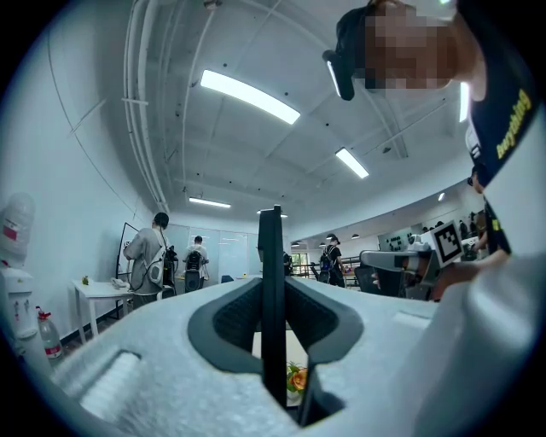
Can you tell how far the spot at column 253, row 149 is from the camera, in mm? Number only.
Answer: 2969
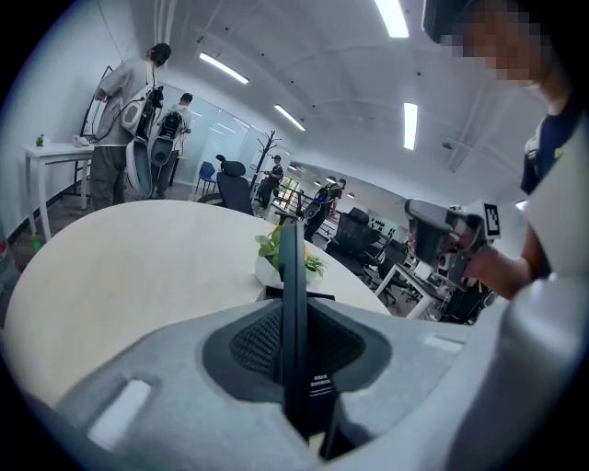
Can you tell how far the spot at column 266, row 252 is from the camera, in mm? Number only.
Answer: 277
